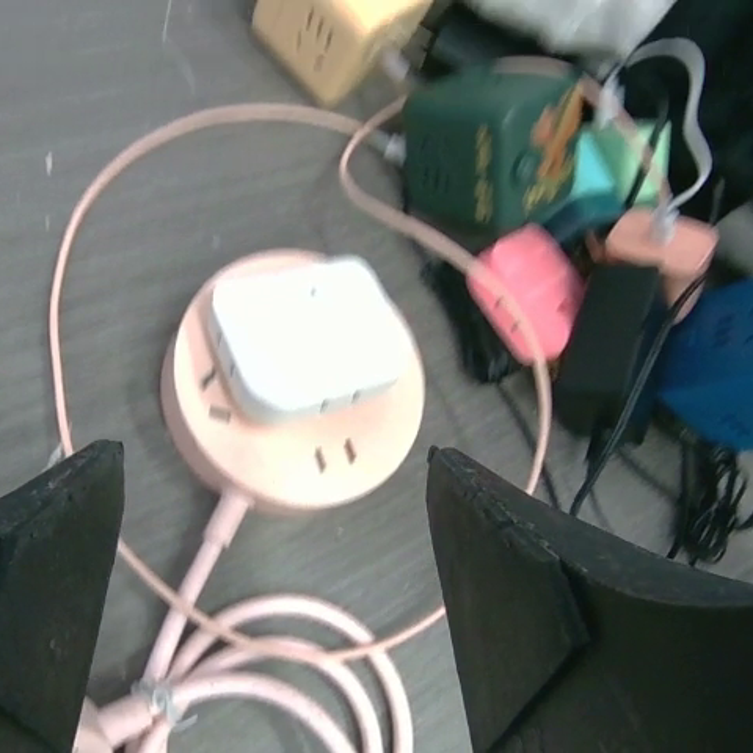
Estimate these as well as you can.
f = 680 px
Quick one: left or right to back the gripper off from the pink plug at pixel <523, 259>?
left
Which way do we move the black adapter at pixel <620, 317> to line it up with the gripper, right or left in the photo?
left
